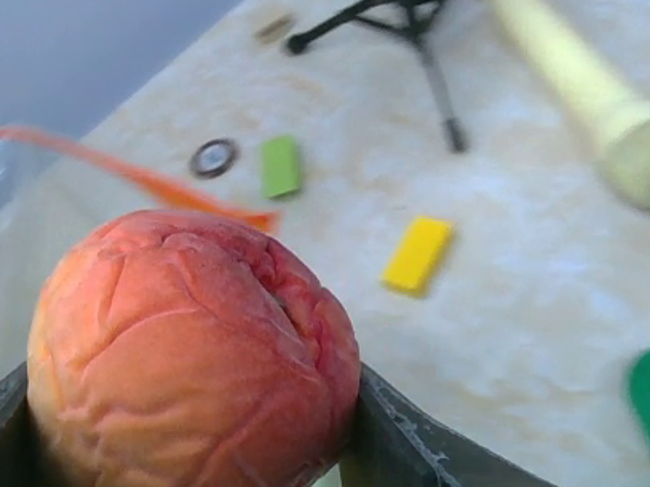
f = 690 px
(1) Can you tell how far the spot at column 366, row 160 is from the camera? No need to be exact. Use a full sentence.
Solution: The camera depth at the spot at column 366, row 160 is 507 mm.
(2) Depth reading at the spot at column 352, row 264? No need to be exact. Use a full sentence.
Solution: Along the camera's viewing axis, the spot at column 352, row 264 is 459 mm out.
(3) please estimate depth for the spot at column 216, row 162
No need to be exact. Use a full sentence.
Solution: Along the camera's viewing axis, the spot at column 216, row 162 is 552 mm out.
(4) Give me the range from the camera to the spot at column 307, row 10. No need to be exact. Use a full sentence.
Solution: The distance from the camera to the spot at column 307, row 10 is 625 mm.
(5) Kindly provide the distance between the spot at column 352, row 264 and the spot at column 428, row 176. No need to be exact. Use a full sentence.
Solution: The Euclidean distance from the spot at column 352, row 264 to the spot at column 428, row 176 measures 81 mm.
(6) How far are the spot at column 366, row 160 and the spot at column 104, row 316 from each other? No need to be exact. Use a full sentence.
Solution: The segment joining the spot at column 366, row 160 and the spot at column 104, row 316 has a length of 417 mm.
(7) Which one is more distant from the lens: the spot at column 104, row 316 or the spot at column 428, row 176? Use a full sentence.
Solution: In this photo, of the spot at column 104, row 316 and the spot at column 428, row 176, the more distant one is the spot at column 428, row 176.
